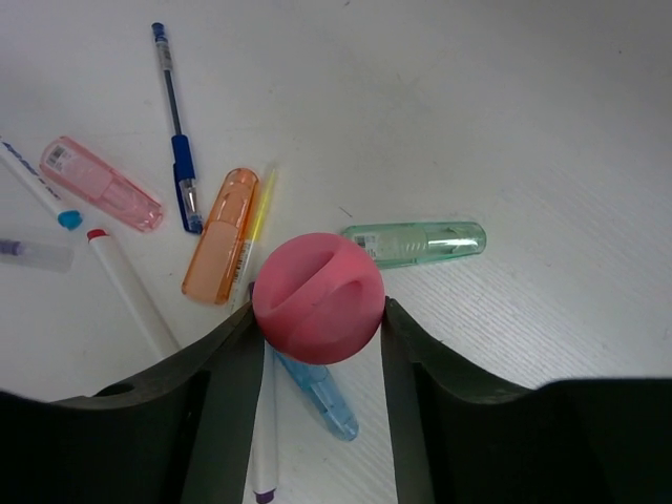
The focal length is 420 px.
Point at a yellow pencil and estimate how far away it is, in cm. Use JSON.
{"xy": [257, 226], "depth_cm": 25.0}
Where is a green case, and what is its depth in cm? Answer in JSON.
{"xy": [415, 245], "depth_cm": 24.1}
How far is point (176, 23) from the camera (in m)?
0.279
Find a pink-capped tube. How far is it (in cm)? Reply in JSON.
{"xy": [315, 299], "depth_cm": 12.2}
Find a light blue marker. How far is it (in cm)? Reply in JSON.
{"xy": [315, 394], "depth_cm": 23.0}
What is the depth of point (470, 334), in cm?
24.5
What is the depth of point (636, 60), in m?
0.272
